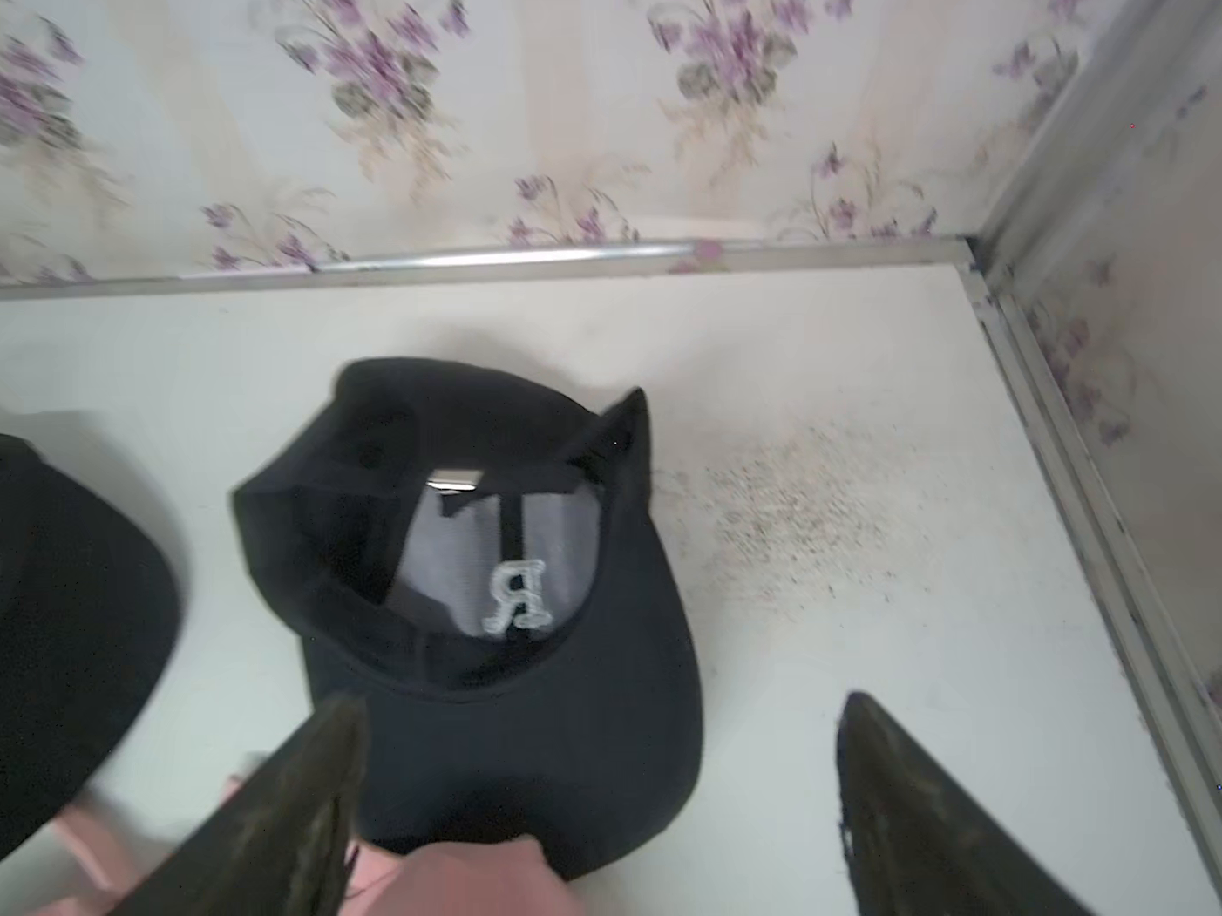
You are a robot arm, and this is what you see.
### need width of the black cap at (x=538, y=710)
Maybe 6.8in.

